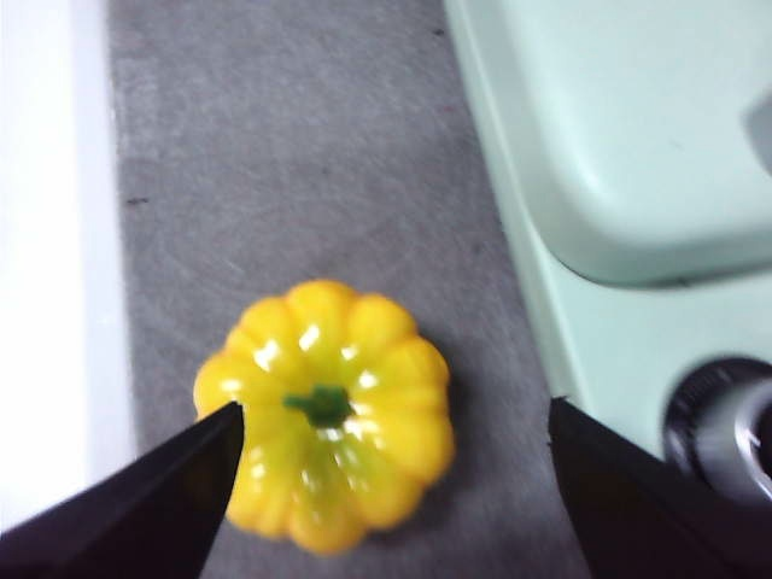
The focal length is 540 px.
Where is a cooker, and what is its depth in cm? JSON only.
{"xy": [720, 428], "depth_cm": 13.9}
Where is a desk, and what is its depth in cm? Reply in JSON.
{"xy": [302, 157], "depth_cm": 23.9}
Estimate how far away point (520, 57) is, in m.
0.160
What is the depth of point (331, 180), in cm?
23.6
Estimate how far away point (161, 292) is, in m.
0.217
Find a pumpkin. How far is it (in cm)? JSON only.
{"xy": [323, 410], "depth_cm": 15.6}
